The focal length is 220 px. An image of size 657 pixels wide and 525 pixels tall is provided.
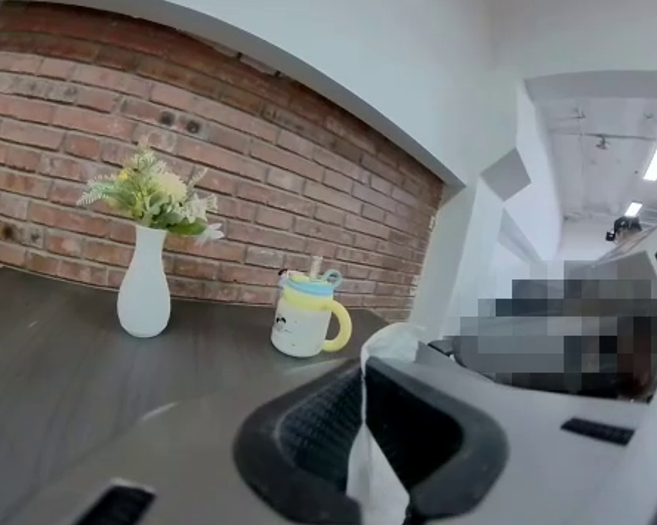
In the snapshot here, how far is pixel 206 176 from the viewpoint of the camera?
0.534 m

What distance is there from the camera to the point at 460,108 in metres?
0.792

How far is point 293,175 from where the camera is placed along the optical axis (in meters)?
0.653

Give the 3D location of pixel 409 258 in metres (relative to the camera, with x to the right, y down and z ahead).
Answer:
(0.385, -0.020, 1.021)

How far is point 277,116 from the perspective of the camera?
0.579 m

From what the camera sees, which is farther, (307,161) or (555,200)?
(555,200)

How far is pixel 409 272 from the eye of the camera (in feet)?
3.432

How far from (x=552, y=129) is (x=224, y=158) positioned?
151.46 inches

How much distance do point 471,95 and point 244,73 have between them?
1040mm

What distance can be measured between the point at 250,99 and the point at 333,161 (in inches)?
12.53

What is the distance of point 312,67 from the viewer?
1.528 ft

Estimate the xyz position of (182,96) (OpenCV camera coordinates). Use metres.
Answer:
(-0.384, -0.412, 0.444)

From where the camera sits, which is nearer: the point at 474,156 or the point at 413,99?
the point at 413,99

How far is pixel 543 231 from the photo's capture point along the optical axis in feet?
7.396

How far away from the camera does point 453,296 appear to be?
0.952 m

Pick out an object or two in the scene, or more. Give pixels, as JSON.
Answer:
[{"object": "tissue", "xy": [372, 444]}]

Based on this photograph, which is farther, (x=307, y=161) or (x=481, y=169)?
(x=481, y=169)

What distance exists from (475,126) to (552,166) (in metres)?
3.077
